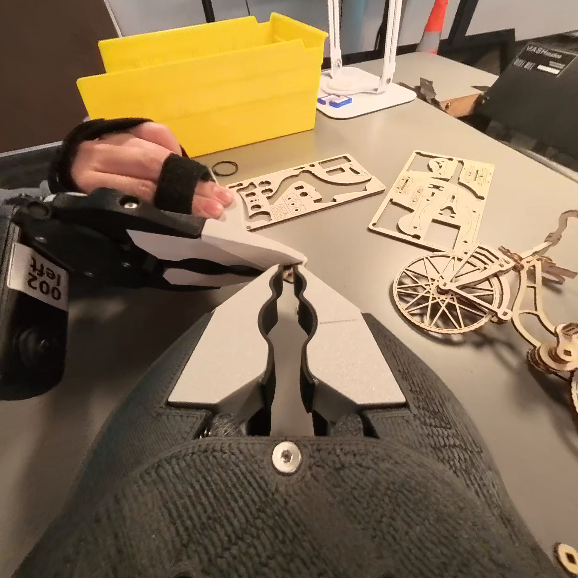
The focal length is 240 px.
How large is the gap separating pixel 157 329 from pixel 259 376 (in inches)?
6.01

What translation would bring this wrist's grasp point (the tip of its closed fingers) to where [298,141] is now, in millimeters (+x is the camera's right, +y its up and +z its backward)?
(15, 202, -201)

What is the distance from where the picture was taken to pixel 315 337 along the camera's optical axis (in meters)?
0.084

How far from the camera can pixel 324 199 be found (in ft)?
0.889

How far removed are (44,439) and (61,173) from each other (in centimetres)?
16.5

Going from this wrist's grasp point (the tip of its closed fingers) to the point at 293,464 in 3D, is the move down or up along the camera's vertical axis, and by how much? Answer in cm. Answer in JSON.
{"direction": "down", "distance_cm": 5.1}

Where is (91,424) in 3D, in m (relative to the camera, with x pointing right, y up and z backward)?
(-0.126, -0.086, -0.154)

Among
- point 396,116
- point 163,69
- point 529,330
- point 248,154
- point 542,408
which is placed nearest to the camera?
point 542,408

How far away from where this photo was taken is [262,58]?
27.8cm

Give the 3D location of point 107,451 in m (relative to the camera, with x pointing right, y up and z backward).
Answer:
(-0.041, -0.037, -0.055)

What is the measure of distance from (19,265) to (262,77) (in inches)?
12.32

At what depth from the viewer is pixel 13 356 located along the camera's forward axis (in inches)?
4.58

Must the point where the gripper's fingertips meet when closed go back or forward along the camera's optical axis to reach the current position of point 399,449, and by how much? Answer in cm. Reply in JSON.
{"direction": "back", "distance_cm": 10.2}

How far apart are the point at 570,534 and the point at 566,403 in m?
0.064

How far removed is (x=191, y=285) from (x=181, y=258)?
41 millimetres

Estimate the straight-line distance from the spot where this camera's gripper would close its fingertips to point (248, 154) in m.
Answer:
0.262

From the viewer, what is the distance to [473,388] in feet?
0.493

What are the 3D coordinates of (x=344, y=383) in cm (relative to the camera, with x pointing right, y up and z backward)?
(1.6, -2.7, -6.9)

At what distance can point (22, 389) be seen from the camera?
0.119 m

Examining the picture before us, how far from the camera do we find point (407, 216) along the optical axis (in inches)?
9.46

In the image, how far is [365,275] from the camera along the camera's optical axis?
207 millimetres

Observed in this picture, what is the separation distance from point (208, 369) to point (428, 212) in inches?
10.07

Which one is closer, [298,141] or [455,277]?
[455,277]

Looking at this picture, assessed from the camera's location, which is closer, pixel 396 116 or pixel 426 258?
pixel 426 258

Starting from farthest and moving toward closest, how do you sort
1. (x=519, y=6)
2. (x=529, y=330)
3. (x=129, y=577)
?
(x=519, y=6) > (x=529, y=330) > (x=129, y=577)

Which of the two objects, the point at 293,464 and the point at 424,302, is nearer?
the point at 293,464

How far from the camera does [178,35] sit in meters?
0.375
